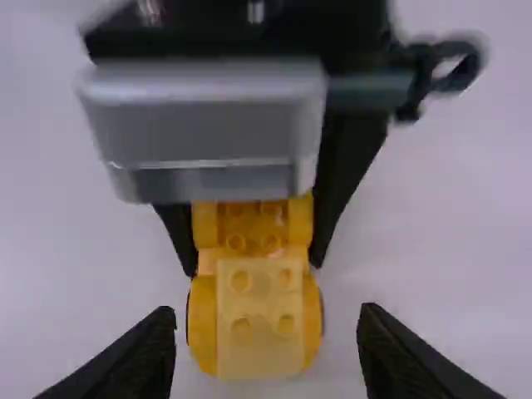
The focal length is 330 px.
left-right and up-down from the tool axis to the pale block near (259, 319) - left by 4 millimetres, then down by 21 millimetres
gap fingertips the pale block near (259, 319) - 31 millimetres
